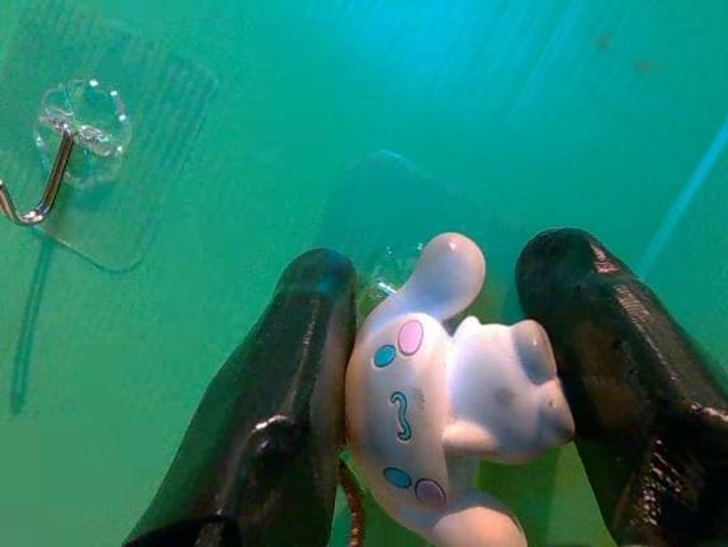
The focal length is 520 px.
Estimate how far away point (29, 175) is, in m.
0.13
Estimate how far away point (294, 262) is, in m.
0.10
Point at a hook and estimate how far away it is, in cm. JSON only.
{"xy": [41, 211], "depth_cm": 12.6}
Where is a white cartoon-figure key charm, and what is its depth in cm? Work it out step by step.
Pixel: (440, 401)
Edge pixels: (354, 349), (567, 441)
Size in the image = √((567 − 354)² + (441 − 349)²) = 232 px
Actual size ≈ 3.6 cm
Depth = focal length × actual size ÷ size in the image = 520 × 3.6 ÷ 232 = 8.1 cm
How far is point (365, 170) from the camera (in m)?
0.11
